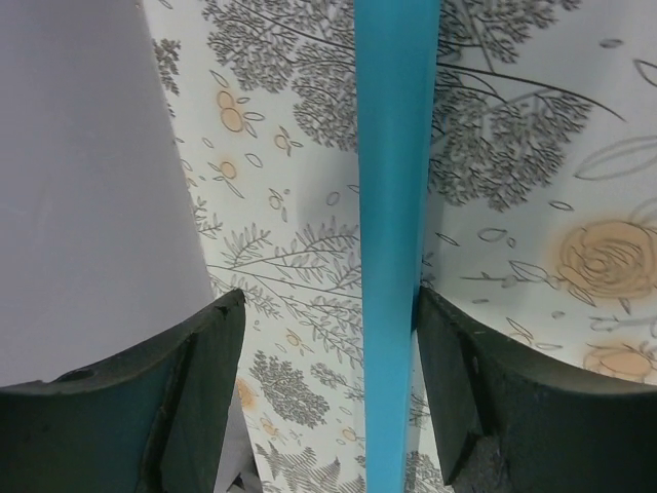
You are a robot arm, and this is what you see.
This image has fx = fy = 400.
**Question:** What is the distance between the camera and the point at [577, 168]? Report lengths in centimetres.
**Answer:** 10.8 centimetres

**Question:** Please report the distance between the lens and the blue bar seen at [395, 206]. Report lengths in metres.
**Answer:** 0.120 metres

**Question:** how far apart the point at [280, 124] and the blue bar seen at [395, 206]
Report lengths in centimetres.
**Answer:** 6.0 centimetres

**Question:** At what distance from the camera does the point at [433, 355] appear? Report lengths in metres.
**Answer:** 0.122 metres

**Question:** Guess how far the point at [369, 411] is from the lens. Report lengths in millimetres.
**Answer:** 177 millimetres

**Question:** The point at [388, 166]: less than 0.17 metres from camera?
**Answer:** yes

